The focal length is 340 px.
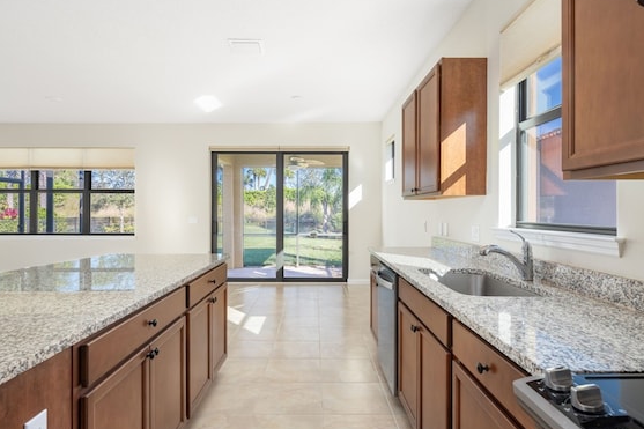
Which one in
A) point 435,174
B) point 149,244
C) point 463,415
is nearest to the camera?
point 463,415

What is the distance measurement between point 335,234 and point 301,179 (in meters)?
1.12

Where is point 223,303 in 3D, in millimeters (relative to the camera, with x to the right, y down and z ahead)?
(-759, 683, 2632)

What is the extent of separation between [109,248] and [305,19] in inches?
205

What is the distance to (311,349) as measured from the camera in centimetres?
313

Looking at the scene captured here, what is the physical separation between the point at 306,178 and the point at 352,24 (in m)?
3.35

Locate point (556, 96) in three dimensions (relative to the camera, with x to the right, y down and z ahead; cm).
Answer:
(128, -65, 191)

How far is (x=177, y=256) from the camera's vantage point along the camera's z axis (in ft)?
8.55

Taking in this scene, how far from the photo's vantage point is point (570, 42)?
113 cm

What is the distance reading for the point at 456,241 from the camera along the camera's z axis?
2.90 meters

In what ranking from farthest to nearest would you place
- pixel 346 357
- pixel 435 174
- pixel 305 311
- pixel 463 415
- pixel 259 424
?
pixel 305 311 → pixel 346 357 → pixel 435 174 → pixel 259 424 → pixel 463 415

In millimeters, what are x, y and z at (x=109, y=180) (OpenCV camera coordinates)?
(-3711, -586, 5882)

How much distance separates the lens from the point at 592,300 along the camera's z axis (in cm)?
139

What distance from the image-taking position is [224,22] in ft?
8.97

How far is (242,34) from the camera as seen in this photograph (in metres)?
2.91

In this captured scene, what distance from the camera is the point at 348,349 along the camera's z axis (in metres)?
3.14

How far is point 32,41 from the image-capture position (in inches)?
118

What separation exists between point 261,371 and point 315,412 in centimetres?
67

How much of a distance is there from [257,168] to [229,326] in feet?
9.94

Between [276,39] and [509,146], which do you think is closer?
[509,146]

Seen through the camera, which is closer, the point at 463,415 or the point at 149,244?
the point at 463,415

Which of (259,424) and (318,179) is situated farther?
(318,179)

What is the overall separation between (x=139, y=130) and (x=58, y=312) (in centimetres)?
548
